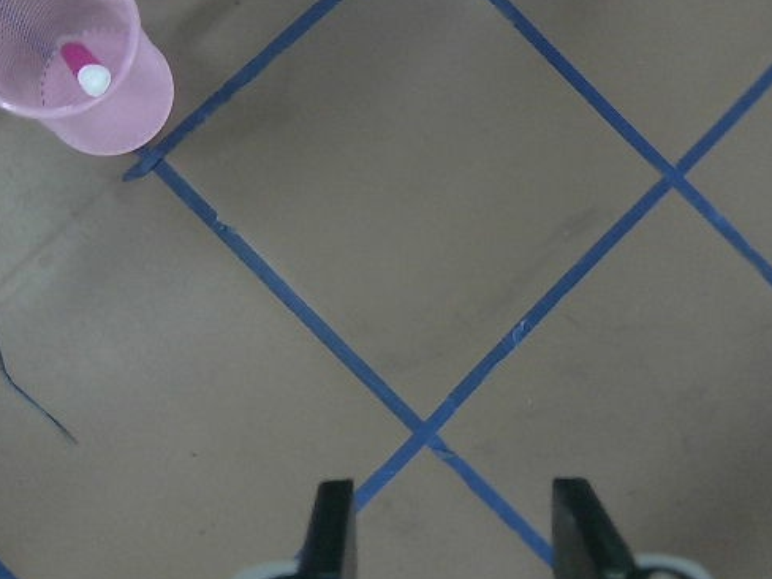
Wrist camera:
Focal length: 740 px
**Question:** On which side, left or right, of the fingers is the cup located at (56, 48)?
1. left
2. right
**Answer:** 1. left

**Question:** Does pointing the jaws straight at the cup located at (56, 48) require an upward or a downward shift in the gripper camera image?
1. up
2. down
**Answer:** 1. up

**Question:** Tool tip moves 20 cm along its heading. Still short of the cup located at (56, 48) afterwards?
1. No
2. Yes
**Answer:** 2. Yes

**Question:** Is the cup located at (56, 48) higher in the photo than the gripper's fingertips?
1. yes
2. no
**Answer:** 1. yes

